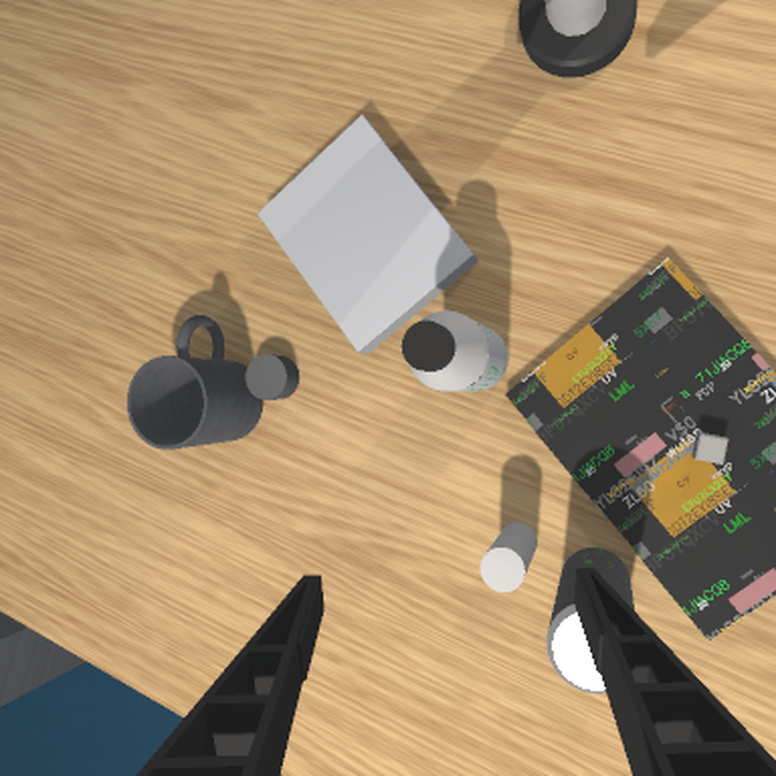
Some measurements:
> I want to know how far the spot at (x=688, y=653) is from the camera.
Relative to the camera, the spot at (x=688, y=653) sits at a depth of 18.1 in.
> I want to know how far the cube at (x=710, y=447) is from the camera.
Relative to the camera, the cube at (x=710, y=447) sits at a depth of 16.7 in.
> I want to know how far the cylinder at (x=271, y=376) is from the camera.
Relative to the camera, the cylinder at (x=271, y=376) sits at a depth of 20.6 in.
